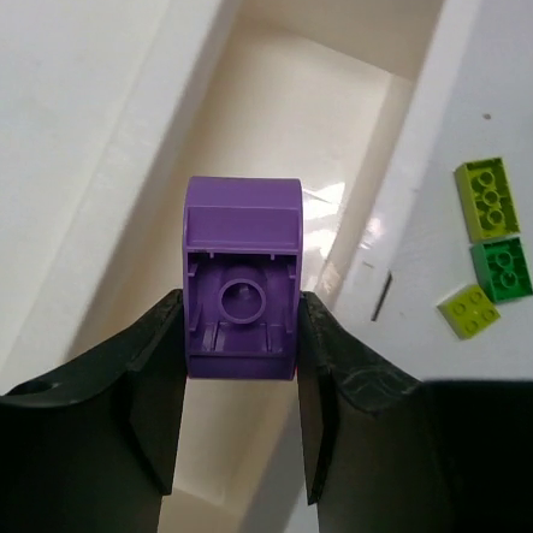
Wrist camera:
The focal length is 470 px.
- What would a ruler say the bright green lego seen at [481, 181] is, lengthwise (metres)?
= 0.063
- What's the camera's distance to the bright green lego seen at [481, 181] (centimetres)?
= 38.7
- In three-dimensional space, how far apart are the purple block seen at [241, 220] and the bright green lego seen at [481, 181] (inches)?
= 12.7
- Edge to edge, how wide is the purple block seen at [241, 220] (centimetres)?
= 3.1
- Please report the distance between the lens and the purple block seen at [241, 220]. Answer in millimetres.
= 128
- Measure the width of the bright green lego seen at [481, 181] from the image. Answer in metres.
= 0.037
